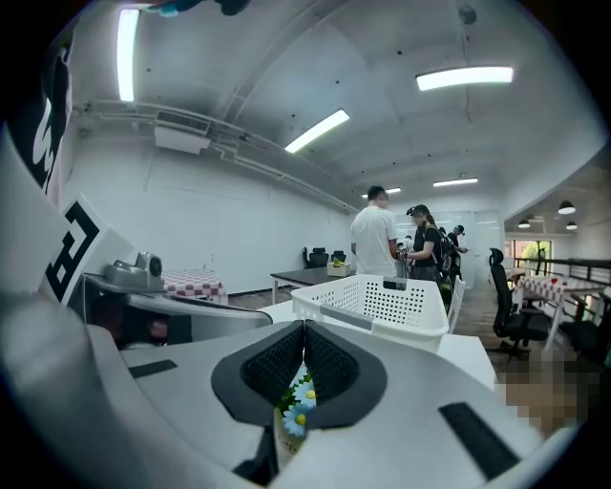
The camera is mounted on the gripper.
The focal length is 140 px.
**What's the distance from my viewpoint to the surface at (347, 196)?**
Estimated at 5.32 m.

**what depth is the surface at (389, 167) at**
That's 3.75 m.

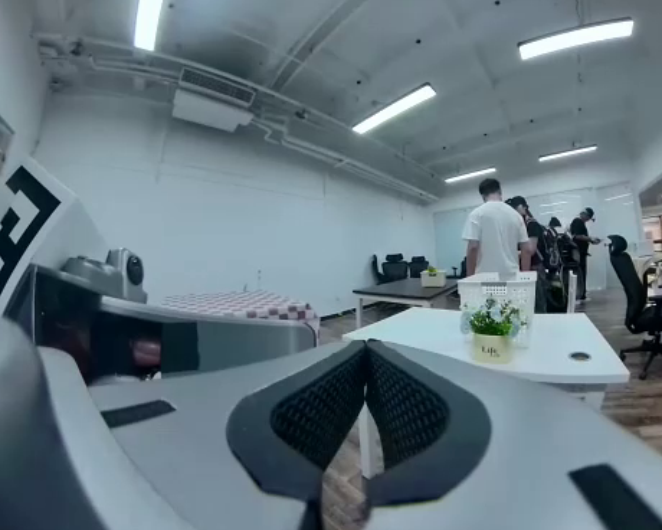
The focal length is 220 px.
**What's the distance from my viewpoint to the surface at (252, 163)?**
Estimated at 2.98 m.

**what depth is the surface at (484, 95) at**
That's 2.32 m.

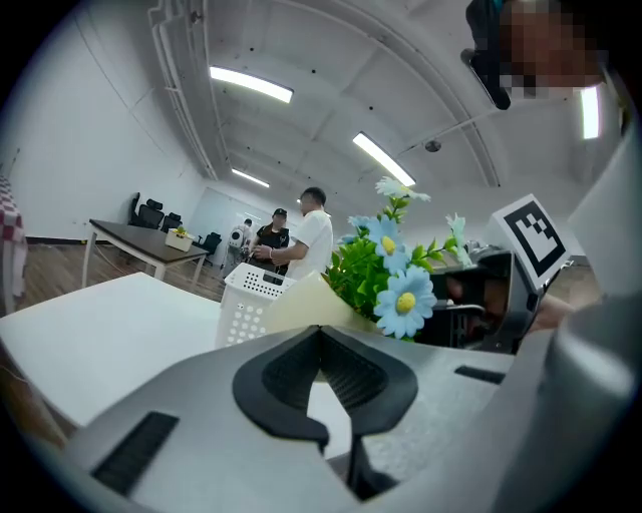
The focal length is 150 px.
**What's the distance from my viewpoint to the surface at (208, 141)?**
Estimated at 2.93 m.

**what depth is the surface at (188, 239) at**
That's 1.13 m.

